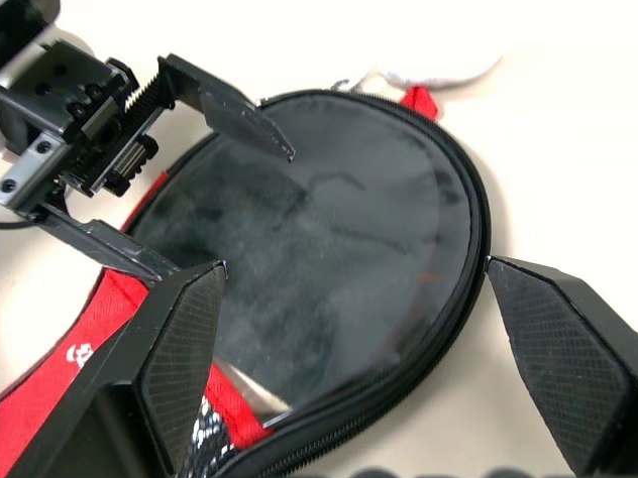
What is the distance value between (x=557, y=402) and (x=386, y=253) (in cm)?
10.7

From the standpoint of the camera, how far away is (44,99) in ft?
0.490

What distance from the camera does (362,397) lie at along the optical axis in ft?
0.486

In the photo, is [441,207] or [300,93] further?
[300,93]

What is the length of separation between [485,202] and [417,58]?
120mm

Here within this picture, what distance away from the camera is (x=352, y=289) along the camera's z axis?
0.569 feet

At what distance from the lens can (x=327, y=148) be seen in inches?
8.51

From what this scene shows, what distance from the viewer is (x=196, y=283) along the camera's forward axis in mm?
82

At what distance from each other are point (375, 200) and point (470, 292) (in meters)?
0.062

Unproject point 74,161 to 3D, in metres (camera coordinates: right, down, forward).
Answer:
(-0.104, -0.033, 0.166)

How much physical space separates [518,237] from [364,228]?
0.068 m

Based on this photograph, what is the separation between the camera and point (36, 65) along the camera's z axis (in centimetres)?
15.2

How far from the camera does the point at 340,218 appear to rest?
193 millimetres

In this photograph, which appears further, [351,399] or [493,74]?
[493,74]

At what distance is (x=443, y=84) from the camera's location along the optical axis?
23.2cm

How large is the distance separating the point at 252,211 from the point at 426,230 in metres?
0.090

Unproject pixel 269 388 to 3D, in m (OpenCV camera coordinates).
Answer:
(-0.021, 0.062, 0.163)

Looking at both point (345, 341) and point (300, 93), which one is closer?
point (345, 341)

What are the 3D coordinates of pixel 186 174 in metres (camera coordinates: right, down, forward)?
(-0.078, -0.038, 0.231)

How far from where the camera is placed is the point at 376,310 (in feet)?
0.540

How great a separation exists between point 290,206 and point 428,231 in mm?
71
